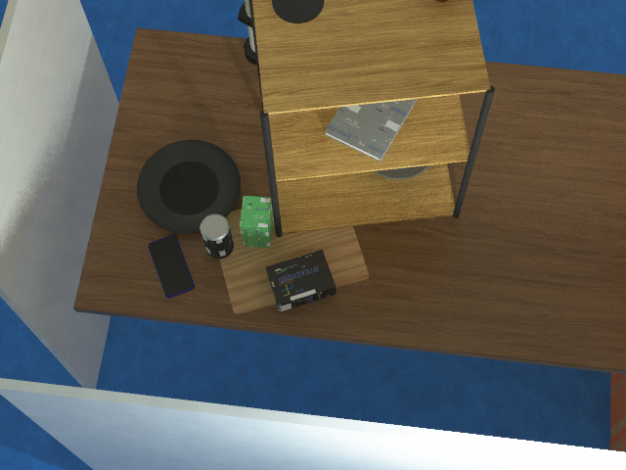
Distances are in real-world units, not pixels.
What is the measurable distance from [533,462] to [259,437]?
0.538 m

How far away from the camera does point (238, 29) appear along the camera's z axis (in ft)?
11.992

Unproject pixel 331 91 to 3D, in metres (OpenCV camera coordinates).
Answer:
(0.034, -0.267, 1.909)

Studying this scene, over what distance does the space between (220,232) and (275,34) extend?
527 mm

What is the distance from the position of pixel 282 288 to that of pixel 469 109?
0.674m

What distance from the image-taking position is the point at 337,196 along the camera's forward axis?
2.458 m

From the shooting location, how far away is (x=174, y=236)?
7.951 feet

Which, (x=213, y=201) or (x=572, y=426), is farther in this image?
(x=572, y=426)

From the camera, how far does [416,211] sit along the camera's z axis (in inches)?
96.03

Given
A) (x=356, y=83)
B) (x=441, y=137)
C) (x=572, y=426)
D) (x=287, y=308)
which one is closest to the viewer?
(x=356, y=83)

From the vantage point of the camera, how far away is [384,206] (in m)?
2.445

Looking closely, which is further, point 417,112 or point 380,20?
point 417,112

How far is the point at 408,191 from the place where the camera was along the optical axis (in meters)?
2.459

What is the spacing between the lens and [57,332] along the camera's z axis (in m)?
2.707

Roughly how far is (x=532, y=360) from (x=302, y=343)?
1.044 metres

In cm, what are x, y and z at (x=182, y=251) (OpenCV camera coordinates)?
(-30.8, 3.8, 241.8)

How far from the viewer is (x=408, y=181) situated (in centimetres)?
246.9

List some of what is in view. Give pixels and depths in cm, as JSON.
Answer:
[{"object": "box", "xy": [300, 280], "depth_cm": 232.6}]
